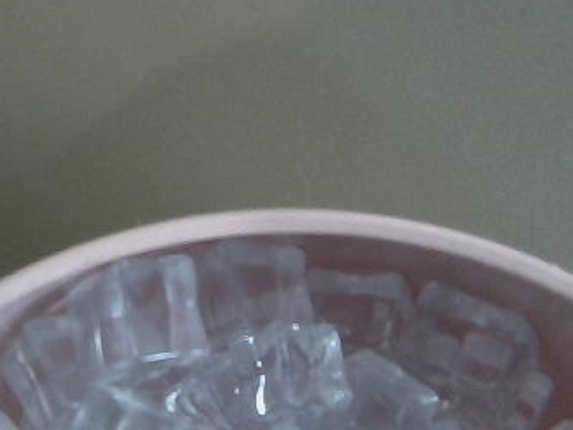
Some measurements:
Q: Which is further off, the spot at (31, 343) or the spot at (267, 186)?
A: The spot at (267, 186)
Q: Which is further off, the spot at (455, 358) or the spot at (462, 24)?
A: The spot at (462, 24)
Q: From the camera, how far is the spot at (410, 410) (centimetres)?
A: 18.2 cm
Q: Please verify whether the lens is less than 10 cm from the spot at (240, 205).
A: No
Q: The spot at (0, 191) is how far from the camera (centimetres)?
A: 21.6 cm
